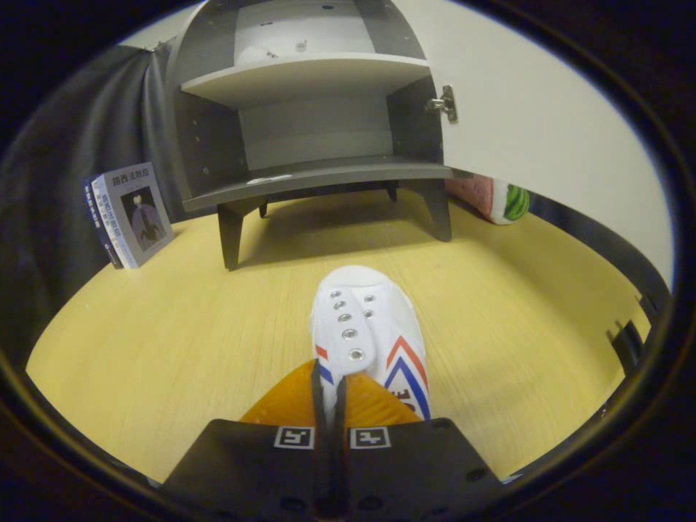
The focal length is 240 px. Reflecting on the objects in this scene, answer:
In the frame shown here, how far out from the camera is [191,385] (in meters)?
0.161

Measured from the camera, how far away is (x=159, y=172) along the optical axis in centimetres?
59.3

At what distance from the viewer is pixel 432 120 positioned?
0.882 feet

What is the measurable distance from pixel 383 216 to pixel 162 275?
1.551ft

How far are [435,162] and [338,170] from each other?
0.501ft

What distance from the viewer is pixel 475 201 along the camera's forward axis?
0.453 meters

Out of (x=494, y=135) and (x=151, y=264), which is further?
(x=151, y=264)

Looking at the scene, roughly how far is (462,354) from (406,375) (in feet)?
0.320

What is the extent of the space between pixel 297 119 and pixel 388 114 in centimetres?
20.8

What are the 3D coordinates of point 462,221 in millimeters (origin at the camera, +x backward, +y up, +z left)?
(-460, 98, -244)

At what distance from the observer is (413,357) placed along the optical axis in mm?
142

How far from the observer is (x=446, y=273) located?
0.308 metres

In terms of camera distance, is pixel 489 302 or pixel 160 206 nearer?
pixel 489 302

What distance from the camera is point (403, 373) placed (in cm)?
13.1

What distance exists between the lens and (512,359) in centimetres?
17.3

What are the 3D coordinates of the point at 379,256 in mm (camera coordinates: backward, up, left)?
(-358, 8, -48)
